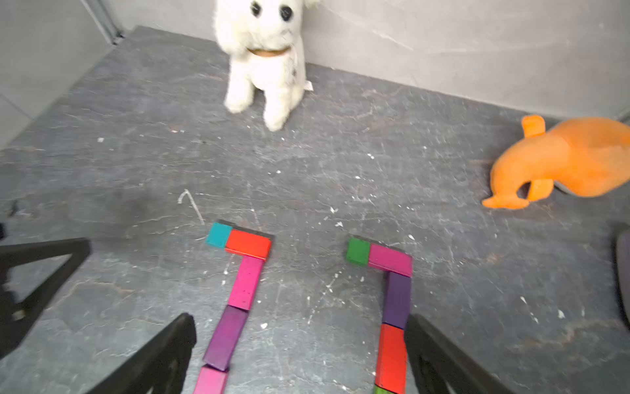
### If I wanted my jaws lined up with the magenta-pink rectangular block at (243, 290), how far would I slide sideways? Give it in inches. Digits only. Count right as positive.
-3.1

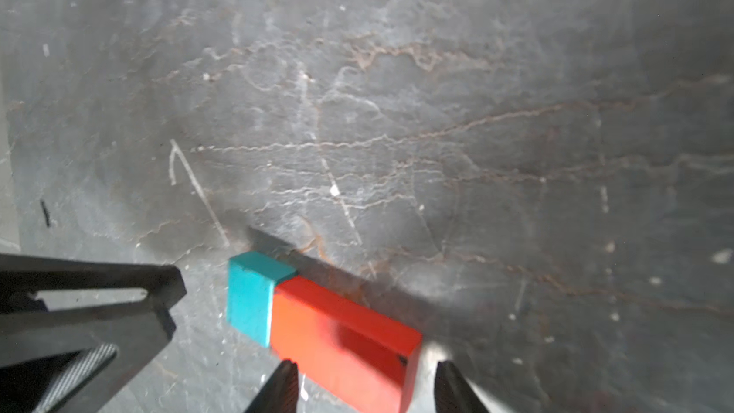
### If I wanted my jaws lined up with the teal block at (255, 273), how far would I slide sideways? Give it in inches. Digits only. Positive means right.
-1.9

